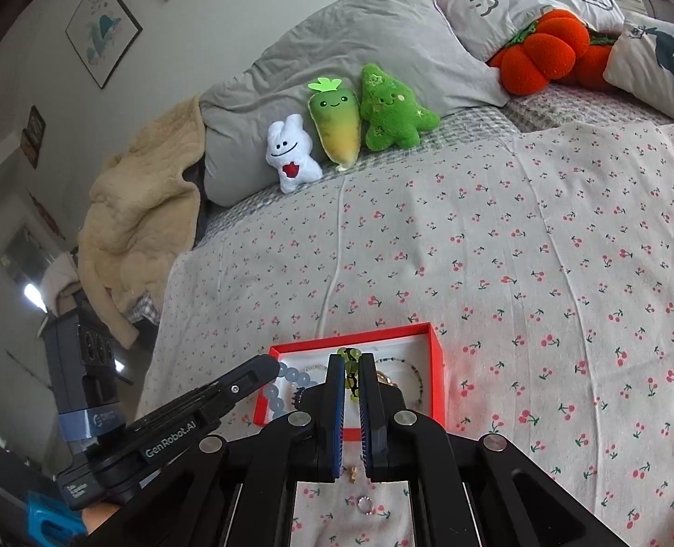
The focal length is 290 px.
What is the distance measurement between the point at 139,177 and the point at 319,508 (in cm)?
119.2

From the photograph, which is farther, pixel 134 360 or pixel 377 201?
pixel 134 360

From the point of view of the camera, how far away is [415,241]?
1.192ft

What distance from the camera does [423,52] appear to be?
0.50m

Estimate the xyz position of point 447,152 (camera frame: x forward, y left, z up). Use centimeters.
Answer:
(42.1, -17.9, 20.2)

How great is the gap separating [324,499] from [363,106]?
0.67 meters

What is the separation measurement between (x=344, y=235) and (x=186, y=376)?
1.235 feet

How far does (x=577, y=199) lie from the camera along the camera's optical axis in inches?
10.50

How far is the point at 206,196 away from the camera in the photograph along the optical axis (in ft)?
2.93

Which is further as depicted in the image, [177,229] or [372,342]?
[177,229]

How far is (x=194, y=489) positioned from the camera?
0.04 meters

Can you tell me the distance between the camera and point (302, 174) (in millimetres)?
637

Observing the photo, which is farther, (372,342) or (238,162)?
(238,162)

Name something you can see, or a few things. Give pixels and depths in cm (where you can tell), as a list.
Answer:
- green bead bracelet (351,379)
- beige blanket (136,231): 89.0 cm

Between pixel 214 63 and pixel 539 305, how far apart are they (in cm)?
131.3

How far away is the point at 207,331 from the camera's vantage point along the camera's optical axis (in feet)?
1.66

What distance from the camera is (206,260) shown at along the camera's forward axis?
2.083 ft

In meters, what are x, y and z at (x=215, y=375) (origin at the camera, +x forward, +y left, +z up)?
(0.406, 0.194, -0.159)
